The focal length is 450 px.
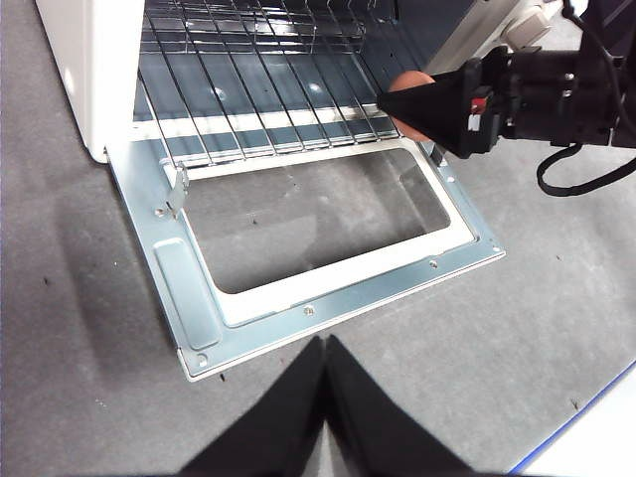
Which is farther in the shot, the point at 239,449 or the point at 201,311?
the point at 201,311

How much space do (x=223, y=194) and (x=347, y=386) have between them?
29.5 cm

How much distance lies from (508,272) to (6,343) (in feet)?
1.385

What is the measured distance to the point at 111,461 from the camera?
0.826 ft

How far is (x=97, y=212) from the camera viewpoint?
31.5 centimetres

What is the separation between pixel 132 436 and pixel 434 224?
318mm

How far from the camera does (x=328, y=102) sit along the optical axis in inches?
16.83

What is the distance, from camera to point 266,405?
0.280 ft

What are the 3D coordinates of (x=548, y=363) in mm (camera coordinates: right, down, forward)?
(208, 116, 425)

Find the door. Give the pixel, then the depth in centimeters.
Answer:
(200,309), 27.2 centimeters

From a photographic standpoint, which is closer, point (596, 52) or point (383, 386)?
point (596, 52)

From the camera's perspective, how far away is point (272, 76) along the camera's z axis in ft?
1.358

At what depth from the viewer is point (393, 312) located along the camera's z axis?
0.380 metres

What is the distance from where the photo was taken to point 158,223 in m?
0.288

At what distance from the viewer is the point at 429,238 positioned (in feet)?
1.256

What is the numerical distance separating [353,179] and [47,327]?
276 millimetres

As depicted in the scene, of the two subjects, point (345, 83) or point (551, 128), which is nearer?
point (551, 128)

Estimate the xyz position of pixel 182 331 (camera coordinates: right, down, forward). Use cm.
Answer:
(-8.3, 5.4, 26.3)

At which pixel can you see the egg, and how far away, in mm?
(409,81), 369 mm
